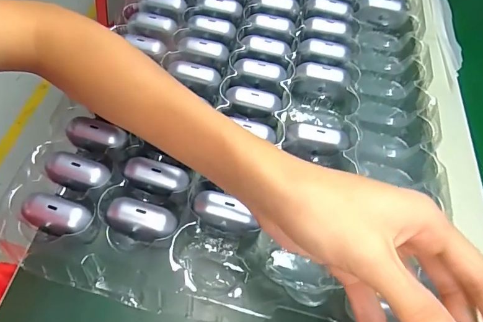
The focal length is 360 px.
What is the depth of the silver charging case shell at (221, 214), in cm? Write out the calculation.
Edge pixels: (194, 199), (258, 228)
Physical size: about 5.9 cm
Size in the image = sqrt((258 - 194)^2 + (228 - 199)^2) = 70 px
Depth = focal length * physical size / size in the image = 360 * 5.9 / 70 = 30.3 cm
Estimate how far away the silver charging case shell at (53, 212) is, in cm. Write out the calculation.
Edge pixels: (22, 204), (87, 227)
Physical size: about 5.5 cm
Size in the image = sqrt((87 - 22)^2 + (227 - 204)^2) = 69 px
Depth = focal length * physical size / size in the image = 360 * 5.5 / 69 = 28.7 cm
